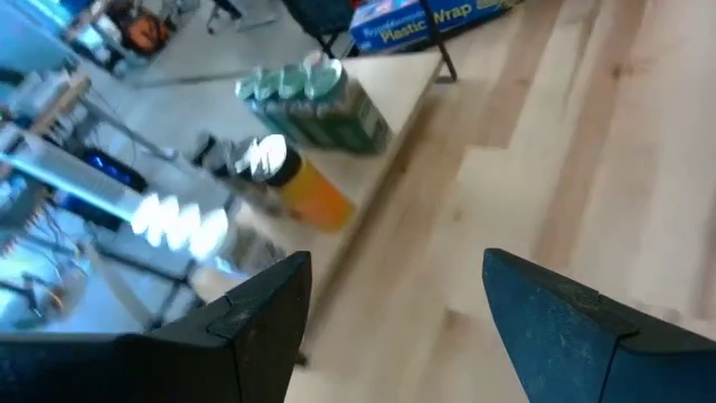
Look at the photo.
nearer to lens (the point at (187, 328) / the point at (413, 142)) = point at (187, 328)
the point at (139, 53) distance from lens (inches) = 203.6
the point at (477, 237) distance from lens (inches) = 13.9
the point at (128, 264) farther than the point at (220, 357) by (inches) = 14.3
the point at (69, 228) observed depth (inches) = 107.3
